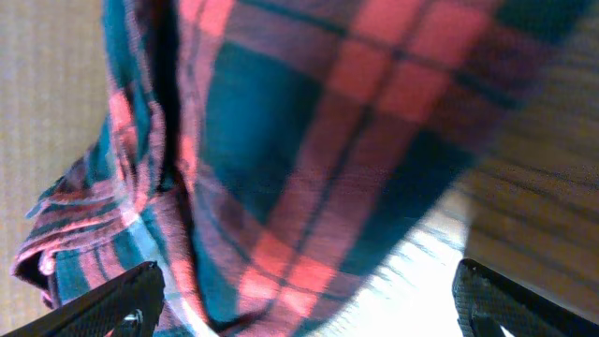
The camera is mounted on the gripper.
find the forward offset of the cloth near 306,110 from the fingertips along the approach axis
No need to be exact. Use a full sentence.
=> The remaining forward travel before the fingers are even with the cloth near 306,110 is 3 centimeters.
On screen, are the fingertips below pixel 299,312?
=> No.
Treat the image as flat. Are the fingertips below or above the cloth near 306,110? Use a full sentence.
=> The fingertips appear below the cloth near 306,110 in the image.
